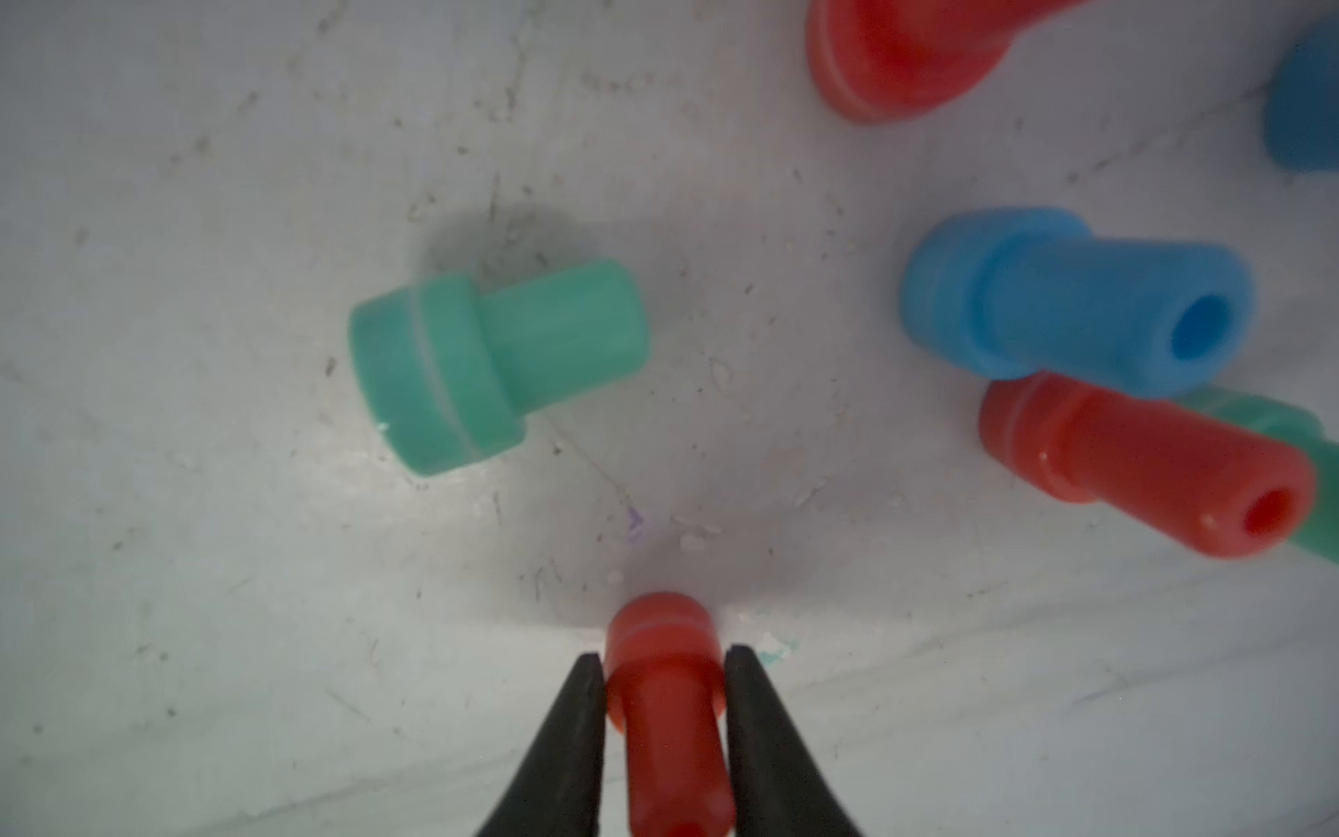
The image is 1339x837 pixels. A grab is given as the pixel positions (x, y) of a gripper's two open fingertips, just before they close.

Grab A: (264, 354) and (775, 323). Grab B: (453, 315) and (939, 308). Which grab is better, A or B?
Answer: A

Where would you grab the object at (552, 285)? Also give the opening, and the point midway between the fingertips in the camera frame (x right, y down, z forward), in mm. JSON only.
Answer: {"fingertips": [[500, 183], [558, 476]], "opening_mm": 47, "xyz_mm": [-22, -10, 80]}

